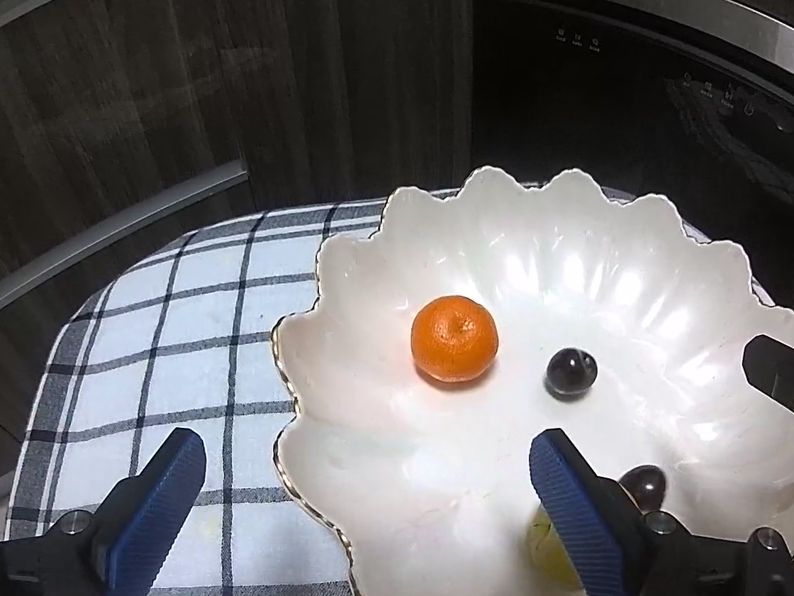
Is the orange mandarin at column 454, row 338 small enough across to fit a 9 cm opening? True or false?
True
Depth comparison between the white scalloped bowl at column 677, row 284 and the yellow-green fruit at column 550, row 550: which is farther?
The white scalloped bowl
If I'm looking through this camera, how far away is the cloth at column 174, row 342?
Around 27.9 cm
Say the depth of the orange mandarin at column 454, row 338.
Around 21.6 cm
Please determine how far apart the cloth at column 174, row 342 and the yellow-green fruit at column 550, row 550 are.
Around 25.6 cm
